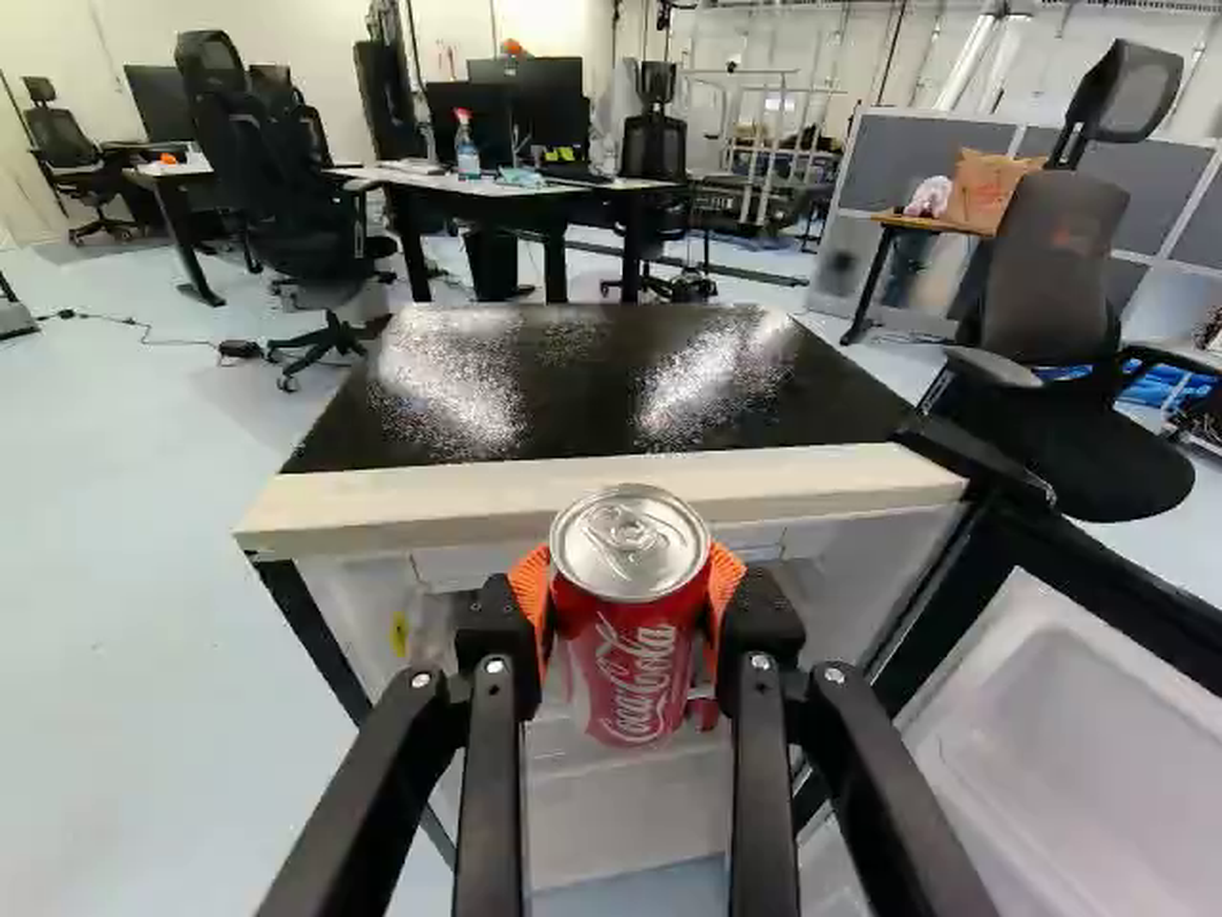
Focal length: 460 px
Query: How wide is the can near x=631, y=545 from the gripper's point of view (inches)? A rough figure will do.
Result: ~2in
